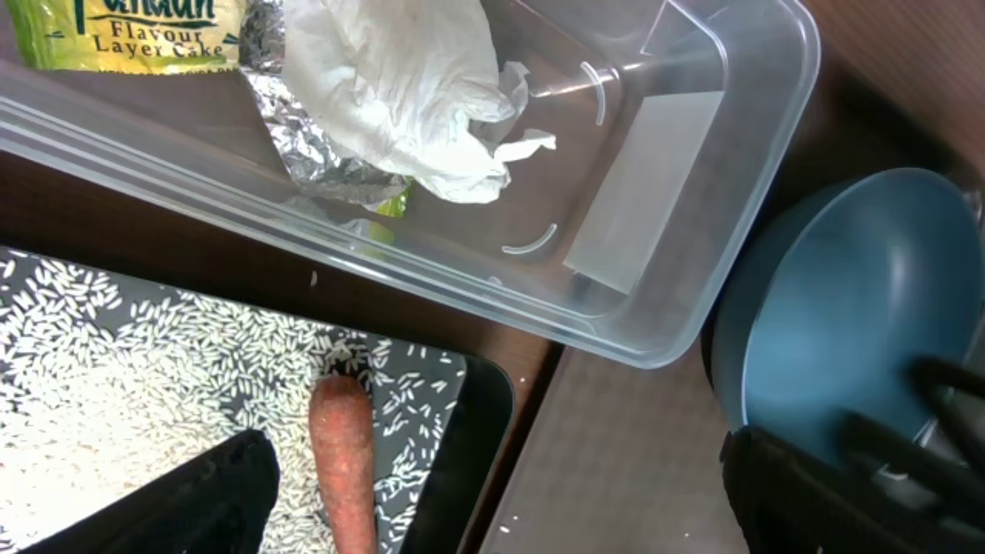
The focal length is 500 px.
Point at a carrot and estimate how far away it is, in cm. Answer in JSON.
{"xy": [340, 413], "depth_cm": 21.1}
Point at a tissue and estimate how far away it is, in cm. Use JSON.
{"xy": [394, 82], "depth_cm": 15.4}
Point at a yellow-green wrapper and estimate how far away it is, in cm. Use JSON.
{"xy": [151, 37], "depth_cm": 17.2}
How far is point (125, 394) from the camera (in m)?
0.203
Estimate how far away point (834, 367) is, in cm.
35.4
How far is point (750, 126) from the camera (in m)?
0.181
